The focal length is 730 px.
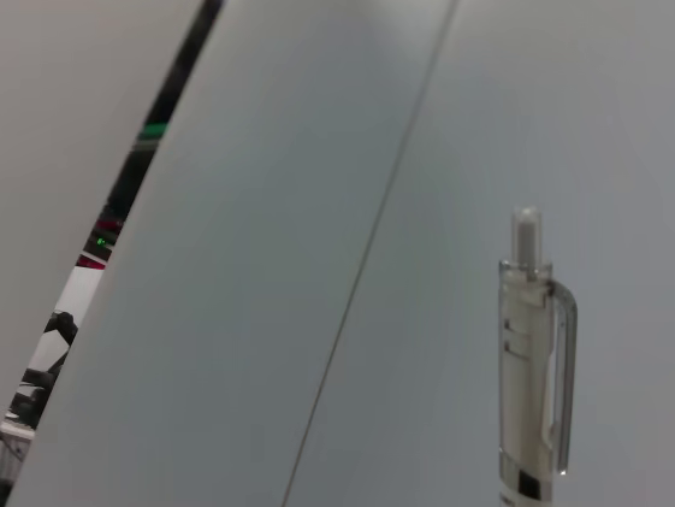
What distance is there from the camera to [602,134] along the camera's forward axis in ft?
1.713

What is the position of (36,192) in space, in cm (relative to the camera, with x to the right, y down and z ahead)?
(-33.9, -6.9, 82.7)

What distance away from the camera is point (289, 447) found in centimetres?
58.4

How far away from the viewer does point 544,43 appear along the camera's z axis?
59.1cm

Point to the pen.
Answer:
(534, 360)

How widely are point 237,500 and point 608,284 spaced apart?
13.24 inches

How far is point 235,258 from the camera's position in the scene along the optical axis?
2.398ft

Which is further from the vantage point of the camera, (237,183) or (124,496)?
(237,183)

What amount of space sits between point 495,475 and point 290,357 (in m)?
0.217

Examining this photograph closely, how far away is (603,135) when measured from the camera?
0.521 metres

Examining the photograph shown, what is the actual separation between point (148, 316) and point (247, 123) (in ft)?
0.783

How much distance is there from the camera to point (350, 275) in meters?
0.621

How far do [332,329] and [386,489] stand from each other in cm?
14.5

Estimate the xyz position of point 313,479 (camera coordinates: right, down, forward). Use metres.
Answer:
(-0.018, 0.172, 0.555)

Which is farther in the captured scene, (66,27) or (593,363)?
(66,27)

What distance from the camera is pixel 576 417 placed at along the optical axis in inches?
17.70

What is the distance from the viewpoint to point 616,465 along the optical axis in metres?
0.424
